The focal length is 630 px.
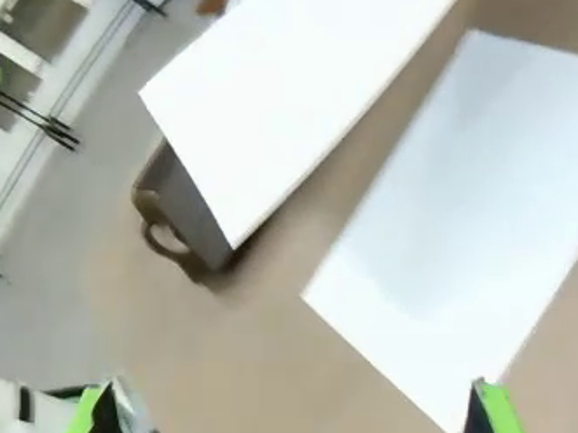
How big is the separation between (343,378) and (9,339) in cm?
349.3

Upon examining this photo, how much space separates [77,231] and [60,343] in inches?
27.22

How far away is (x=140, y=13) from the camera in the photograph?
4172 millimetres

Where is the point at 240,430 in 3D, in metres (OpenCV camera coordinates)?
(-0.045, 0.196, 0.555)

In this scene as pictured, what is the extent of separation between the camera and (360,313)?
516mm

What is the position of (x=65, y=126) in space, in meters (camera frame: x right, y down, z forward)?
(-1.552, -0.623, 4.163)

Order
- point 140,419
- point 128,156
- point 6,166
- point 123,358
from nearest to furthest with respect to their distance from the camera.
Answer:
1. point 123,358
2. point 140,419
3. point 128,156
4. point 6,166

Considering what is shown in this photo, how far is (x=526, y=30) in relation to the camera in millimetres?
519

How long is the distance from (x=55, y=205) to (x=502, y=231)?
377.5 centimetres

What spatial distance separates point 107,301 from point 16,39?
3603 mm

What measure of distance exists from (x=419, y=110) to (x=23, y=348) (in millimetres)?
3260

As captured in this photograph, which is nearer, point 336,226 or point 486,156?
point 486,156

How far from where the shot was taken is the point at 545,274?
0.411 metres

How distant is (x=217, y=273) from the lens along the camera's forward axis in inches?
26.31

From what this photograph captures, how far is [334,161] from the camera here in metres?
0.626

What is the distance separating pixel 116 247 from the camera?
89.2cm

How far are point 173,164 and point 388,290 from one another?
441mm

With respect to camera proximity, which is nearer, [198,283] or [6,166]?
[198,283]

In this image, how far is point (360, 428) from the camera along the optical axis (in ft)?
1.526

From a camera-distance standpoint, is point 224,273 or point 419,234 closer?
point 419,234

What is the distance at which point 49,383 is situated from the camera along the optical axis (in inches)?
112.79

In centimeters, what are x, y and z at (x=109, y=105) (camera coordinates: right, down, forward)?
(-115.3, -71.0, 389.0)

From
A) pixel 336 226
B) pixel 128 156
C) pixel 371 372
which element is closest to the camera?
pixel 371 372
